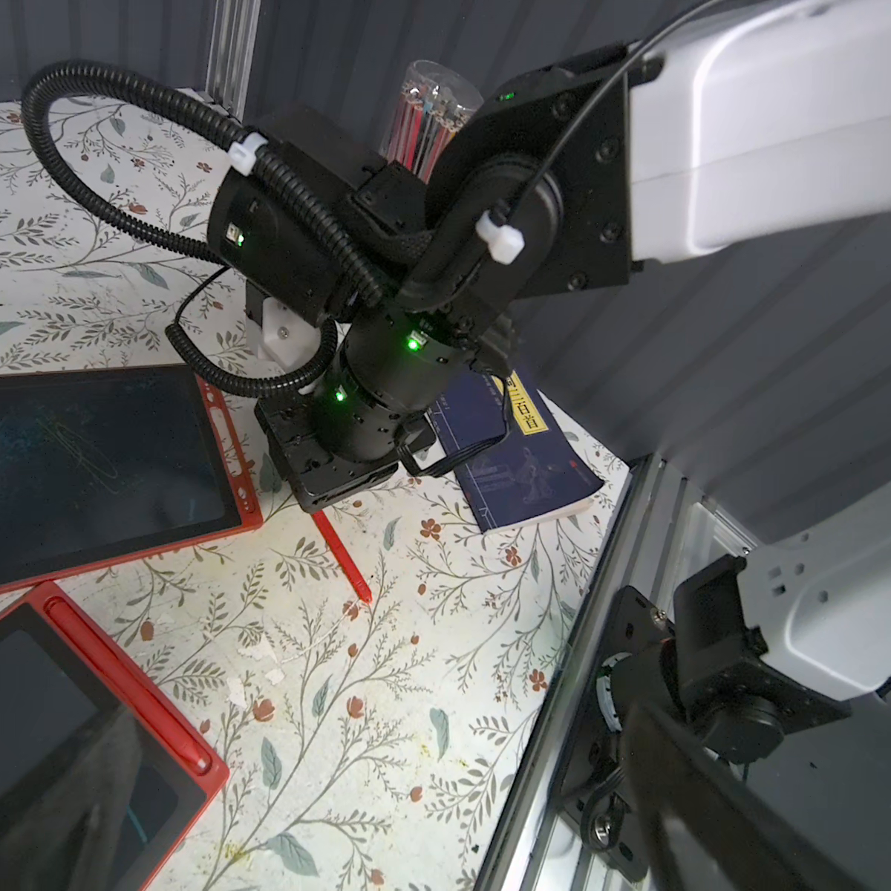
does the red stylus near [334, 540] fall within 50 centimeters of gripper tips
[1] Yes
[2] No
[1] Yes

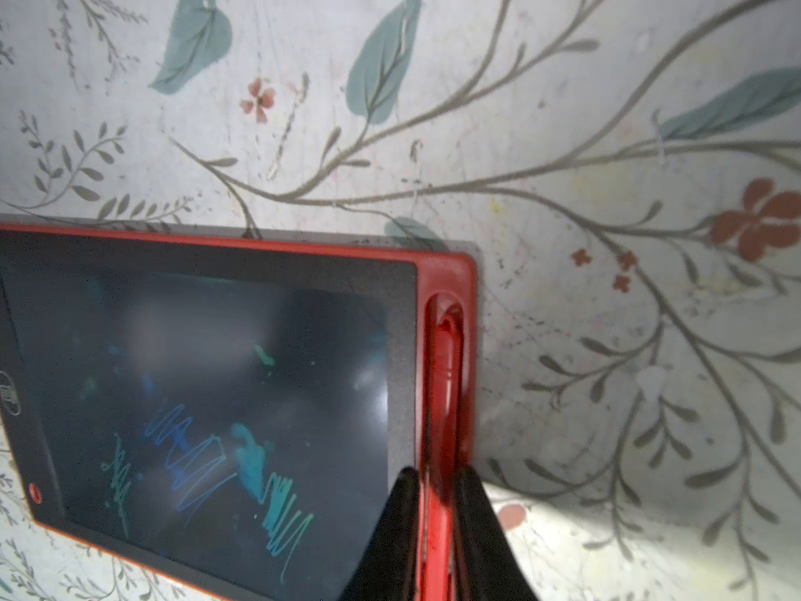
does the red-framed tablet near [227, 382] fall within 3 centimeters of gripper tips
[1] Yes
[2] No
[2] No

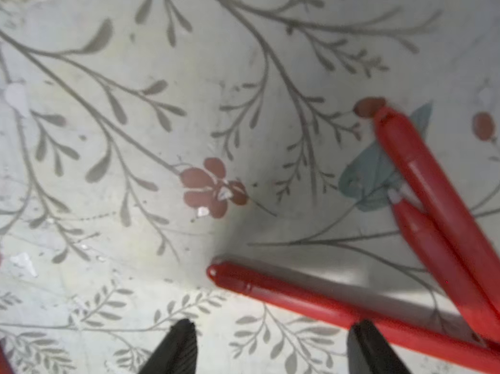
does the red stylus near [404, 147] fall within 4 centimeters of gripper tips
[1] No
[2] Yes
[1] No

